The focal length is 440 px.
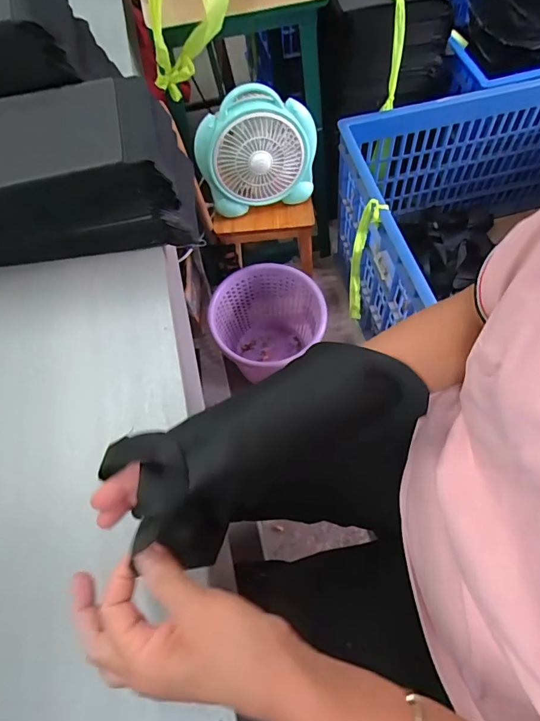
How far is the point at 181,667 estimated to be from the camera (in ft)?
0.836

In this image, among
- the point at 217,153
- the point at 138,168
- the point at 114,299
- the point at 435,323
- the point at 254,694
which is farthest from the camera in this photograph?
the point at 217,153

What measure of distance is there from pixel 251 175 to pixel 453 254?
62.5 cm

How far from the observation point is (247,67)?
69.96 inches

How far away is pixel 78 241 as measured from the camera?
0.531 m

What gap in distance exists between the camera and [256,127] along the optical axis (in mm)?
814

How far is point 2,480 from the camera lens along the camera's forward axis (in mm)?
452

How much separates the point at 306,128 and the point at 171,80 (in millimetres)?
279

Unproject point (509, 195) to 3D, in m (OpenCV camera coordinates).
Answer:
(0.739, -0.511, 1.309)

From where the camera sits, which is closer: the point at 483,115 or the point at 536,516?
the point at 536,516

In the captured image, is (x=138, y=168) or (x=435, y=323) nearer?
(x=435, y=323)

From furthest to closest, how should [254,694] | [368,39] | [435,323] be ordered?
1. [368,39]
2. [435,323]
3. [254,694]

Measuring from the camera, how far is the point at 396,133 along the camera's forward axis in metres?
1.011

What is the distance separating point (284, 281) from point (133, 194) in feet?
2.139

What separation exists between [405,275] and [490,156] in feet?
1.993

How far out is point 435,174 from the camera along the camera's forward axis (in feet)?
3.815

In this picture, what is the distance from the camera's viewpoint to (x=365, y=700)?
10.43 inches

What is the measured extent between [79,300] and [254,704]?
0.438 metres

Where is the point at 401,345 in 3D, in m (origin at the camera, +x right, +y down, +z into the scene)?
(0.122, -0.015, 0.403)

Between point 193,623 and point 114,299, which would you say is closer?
point 193,623

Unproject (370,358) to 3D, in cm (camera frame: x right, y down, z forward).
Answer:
(8.4, -0.3, 36.4)

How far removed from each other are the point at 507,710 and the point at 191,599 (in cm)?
25.1

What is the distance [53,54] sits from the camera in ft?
1.734
